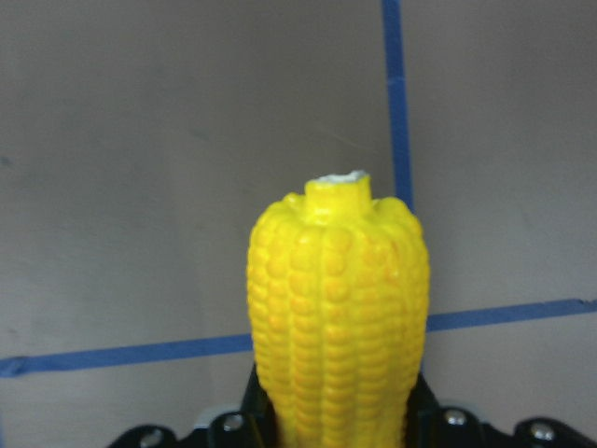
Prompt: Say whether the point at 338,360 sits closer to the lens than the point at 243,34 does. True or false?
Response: True

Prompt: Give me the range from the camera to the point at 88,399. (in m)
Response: 0.230 m

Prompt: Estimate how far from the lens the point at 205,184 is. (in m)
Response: 0.222 m

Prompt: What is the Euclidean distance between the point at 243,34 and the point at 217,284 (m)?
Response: 0.128 m

